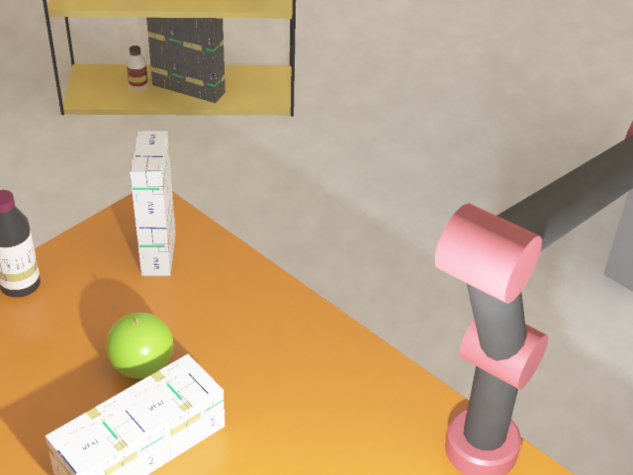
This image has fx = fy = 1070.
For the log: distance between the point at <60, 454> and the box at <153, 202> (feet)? 1.2 ft
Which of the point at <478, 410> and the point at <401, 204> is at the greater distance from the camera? The point at <401, 204>
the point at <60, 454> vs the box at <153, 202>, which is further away The box at <153, 202>
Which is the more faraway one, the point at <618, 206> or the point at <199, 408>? The point at <618, 206>
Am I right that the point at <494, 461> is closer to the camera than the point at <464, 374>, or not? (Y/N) Y
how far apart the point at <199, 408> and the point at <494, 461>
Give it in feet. 1.1 ft
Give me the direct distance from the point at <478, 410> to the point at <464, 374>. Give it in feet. 3.2 ft
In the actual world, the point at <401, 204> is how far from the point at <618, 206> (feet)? 1.7 ft
